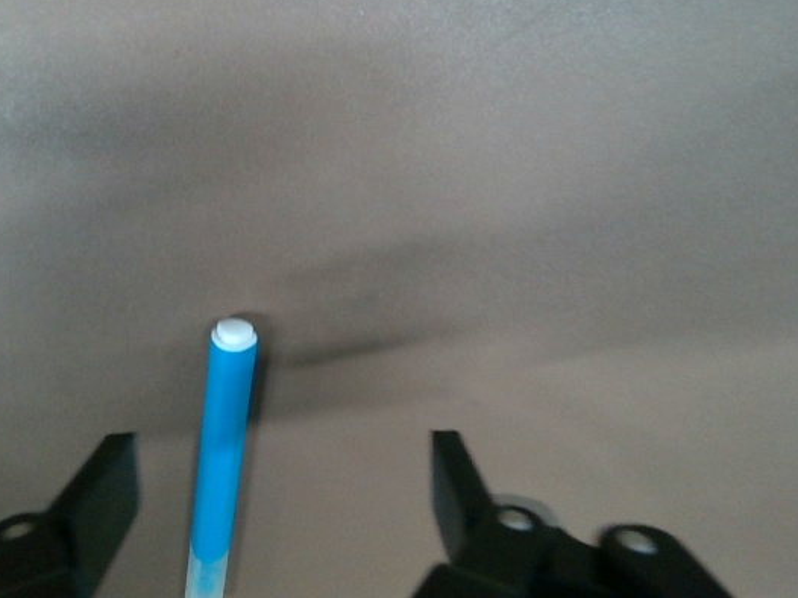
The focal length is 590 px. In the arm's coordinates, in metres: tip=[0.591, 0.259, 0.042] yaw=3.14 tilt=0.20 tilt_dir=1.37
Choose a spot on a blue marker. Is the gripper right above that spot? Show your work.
Blue marker: at (232, 354)
Spot straight below the gripper: (295, 363)
Offset right in the picture: about -0.019 m
Offset up in the picture: about 0.011 m
Picture right, in the arm's axes = (cos(yaw), sin(yaw)) = (cos(3.14), sin(3.14)) = (-1.000, 0.002)
Picture up, in the arm's axes = (-sin(yaw), cos(yaw)) = (-0.002, -1.000)
Move = offset right * picture right + offset up * picture up = -0.019 * (-1.000, 0.002) + 0.011 * (-0.002, -1.000) = (0.019, -0.011) m
Target = tip + move = (0.591, 0.259) + (0.019, -0.011) = (0.610, 0.248) m
Length of the move = sqrt(0.019^2 + (-0.011)^2) = 0.022 m
Lined up (within 0.02 m)? 0.022 >= 0.02, so no
